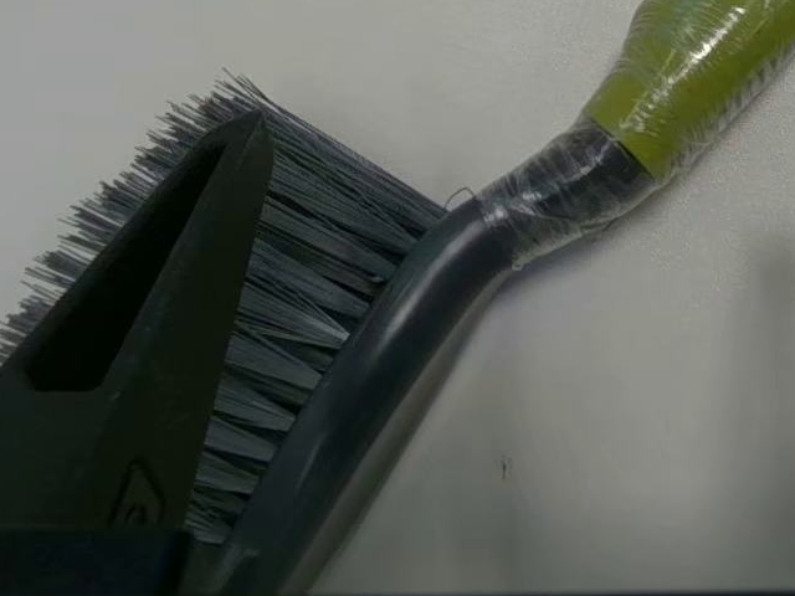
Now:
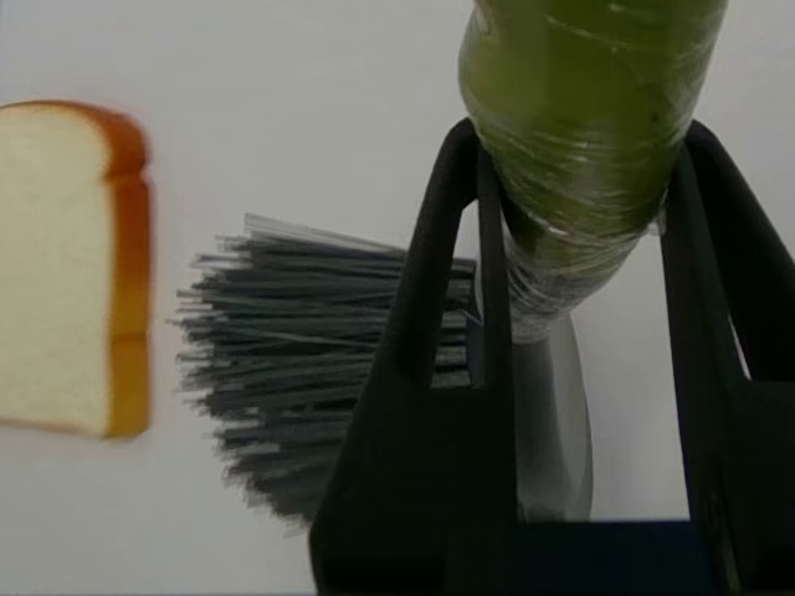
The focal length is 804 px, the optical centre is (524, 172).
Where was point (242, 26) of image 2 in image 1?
out of view
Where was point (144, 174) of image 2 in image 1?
out of view
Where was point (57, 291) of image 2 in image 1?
out of view
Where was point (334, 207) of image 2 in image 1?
out of view
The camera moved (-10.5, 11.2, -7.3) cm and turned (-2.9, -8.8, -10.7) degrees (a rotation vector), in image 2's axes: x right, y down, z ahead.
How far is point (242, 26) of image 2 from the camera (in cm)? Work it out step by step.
Same point in image 1: out of view, so can't triangulate
Estimated depth ≈ 34.8 cm
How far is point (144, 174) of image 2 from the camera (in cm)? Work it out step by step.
Same point in image 1: out of view, so can't triangulate
Estimated depth ≈ 35.8 cm
